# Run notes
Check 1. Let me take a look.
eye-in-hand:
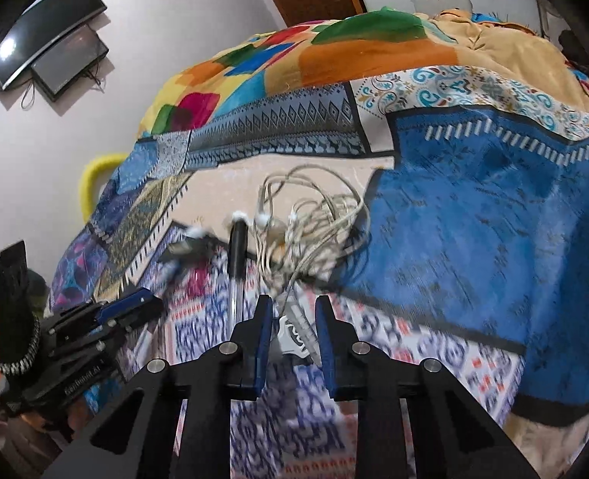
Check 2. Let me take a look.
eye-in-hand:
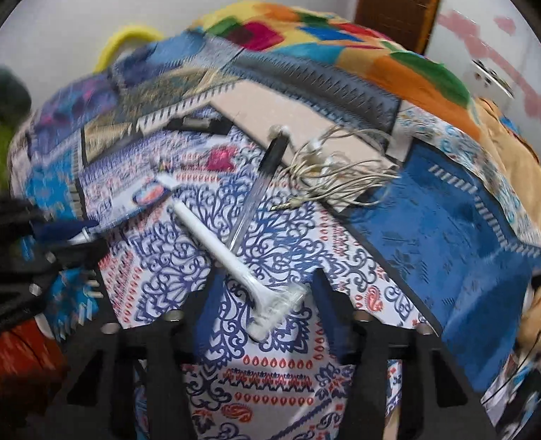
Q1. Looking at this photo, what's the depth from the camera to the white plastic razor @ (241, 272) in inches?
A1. 4.8 inches

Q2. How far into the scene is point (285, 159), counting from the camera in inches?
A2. 6.9 inches

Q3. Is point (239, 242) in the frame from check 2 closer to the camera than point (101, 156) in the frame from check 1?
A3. Yep

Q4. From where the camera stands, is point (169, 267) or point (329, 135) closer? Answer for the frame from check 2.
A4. Point (169, 267)

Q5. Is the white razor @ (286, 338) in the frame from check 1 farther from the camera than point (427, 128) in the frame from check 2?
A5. Nope

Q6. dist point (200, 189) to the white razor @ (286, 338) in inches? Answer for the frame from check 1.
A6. 7.5 inches

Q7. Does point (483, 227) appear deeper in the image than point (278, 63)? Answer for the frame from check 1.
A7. Nope

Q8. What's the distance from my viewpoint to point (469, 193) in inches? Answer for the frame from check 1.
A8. 4.8 inches

